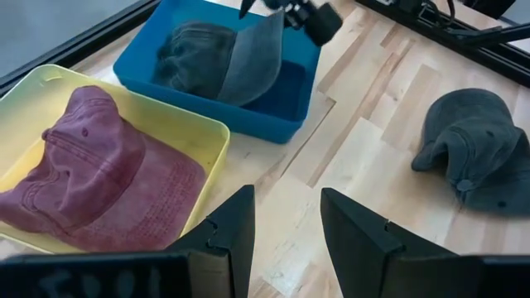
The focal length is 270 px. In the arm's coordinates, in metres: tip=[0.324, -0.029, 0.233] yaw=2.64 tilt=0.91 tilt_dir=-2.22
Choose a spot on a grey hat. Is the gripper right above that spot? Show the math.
Grey hat: at (475, 144)
Where the gripper would land: (238, 271)
Gap right in the picture ≈ 0.273 m
Gap up in the picture ≈ 0.137 m
Picture right, in the arm's axes = (cos(yaw), sin(yaw)) = (cos(2.64), sin(2.64)) = (-0.877, 0.481)
Picture up, in the arm's axes = (-sin(yaw), cos(yaw)) = (-0.481, -0.877)
Move = gap right * picture right + gap up * picture up = 0.273 * (-0.877, 0.481) + 0.137 * (-0.481, -0.877) = (-0.305, 0.011) m
New position = tip + move = (0.324, -0.029) + (-0.305, 0.011) = (0.019, -0.018) m
Distance to move = sqrt((-0.305)^2 + 0.011^2) = 0.305 m
Lined up (within 0.02 m)? 0.305 >= 0.02, so no
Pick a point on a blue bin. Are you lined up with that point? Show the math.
Blue bin: at (269, 119)
Where the gripper would land: (238, 271)
Gap right in the picture ≈ 0.024 m
Gap up in the picture ≈ 0.169 m
Picture right, in the arm's axes = (cos(yaw), sin(yaw)) = (cos(2.64), sin(2.64)) = (-0.877, 0.481)
Picture up, in the arm's axes = (-sin(yaw), cos(yaw)) = (-0.481, -0.877)
Move = gap right * picture right + gap up * picture up = 0.024 * (-0.877, 0.481) + 0.169 * (-0.481, -0.877) = (-0.102, -0.137) m
New position = tip + move = (0.324, -0.029) + (-0.102, -0.137) = (0.222, -0.166) m
Distance to move = sqrt((-0.102)^2 + (-0.137)^2) = 0.171 m
Lined up (within 0.02 m)? 0.171 >= 0.02, so no
